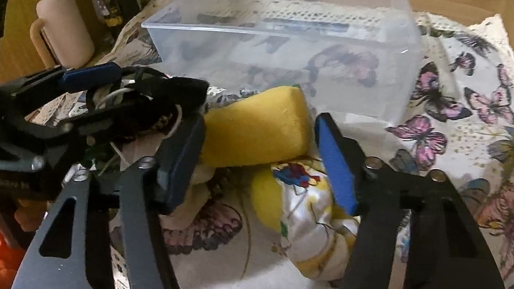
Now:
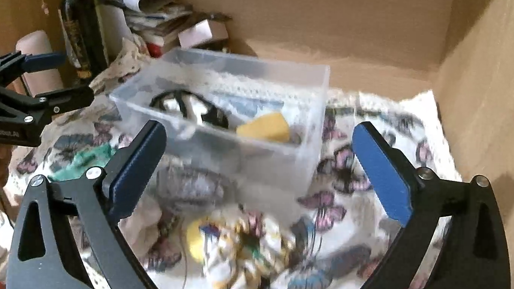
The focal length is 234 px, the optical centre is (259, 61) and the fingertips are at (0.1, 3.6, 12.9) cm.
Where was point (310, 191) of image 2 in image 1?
[402, 117]
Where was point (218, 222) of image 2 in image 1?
[303, 160]
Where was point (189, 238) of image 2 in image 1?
[256, 194]
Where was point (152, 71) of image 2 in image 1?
out of view
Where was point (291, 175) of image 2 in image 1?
[376, 99]
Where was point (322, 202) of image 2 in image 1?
[419, 130]
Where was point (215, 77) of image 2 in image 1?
[266, 3]
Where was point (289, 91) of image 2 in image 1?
[353, 12]
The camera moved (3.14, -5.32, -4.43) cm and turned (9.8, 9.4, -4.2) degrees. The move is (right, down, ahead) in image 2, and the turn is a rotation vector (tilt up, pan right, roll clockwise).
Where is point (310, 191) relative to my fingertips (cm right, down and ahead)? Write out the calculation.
In image 1: (402, 117)
Lens distortion: too large to triangulate
Depth by eye ≈ 21.0 cm
Right of the camera ≈ 5.2 cm
Down from the camera ≈ 13.4 cm
Offset = (right, down, depth) - fingertips = (5.2, 13.4, 21.0) - (0.1, 3.6, 12.9) = (5.1, 9.8, 8.1) cm
Between the fingers? no
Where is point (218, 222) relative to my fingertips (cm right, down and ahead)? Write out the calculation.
In image 1: (303, 160)
Lens distortion: too large to triangulate
Depth by eye ≈ 14.2 cm
Right of the camera ≈ -3.1 cm
Down from the camera ≈ 12.1 cm
Offset = (right, down, depth) - fingertips = (-3.1, 12.1, 14.2) - (0.1, 3.6, 12.9) = (-3.2, 8.5, 1.3) cm
Between the fingers? no
